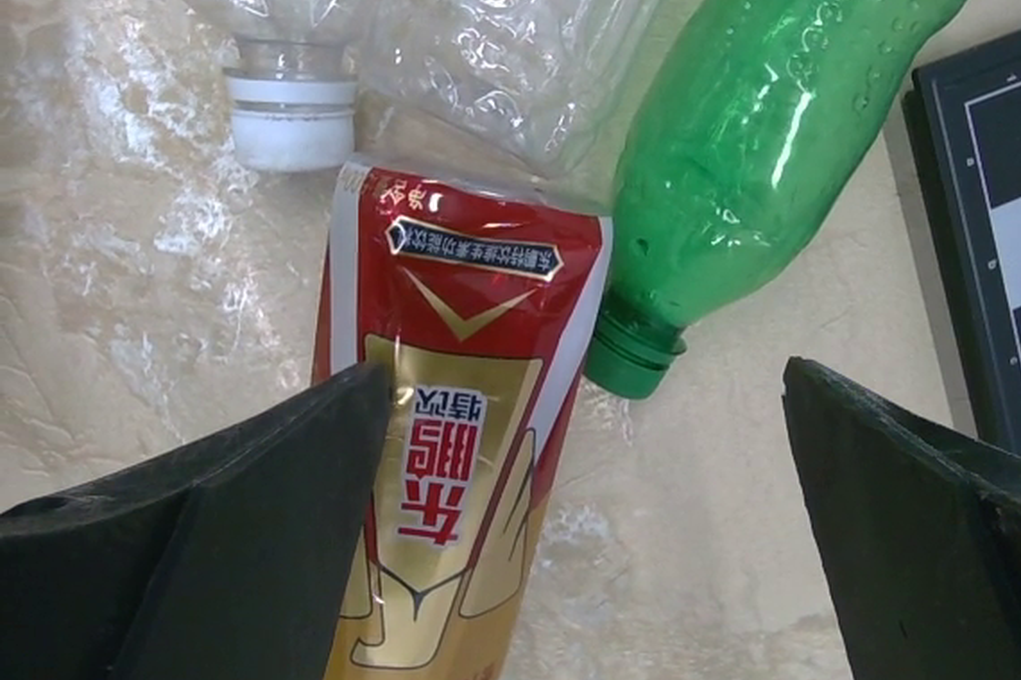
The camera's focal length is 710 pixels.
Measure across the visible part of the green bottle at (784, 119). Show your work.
Actual size ≈ 5.5 cm
Opposite edges: (669, 59), (860, 158)
Apparent size = √((860 - 669)² + (158 - 59)²) = 215 px
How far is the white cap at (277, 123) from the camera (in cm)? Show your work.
Actual size ≈ 2.8 cm
Opposite edges: (232, 122), (352, 126)
Apparent size = √((352 - 232)² + (126 - 122)²) = 120 px
Distance = focal length · actual size / apparent size = 710 · 2.8 / 120 = 16.6 cm
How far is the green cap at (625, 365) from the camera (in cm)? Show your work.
Actual size ≈ 1.9 cm
Opposite edges: (612, 393), (641, 333)
Apparent size = √((641 - 612)² + (393 - 333)²) = 67 px
Distance = focal length · actual size / apparent size = 710 · 1.9 / 67 = 20.1 cm
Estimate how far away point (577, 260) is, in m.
0.161
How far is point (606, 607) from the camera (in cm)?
24.5
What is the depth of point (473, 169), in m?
0.211
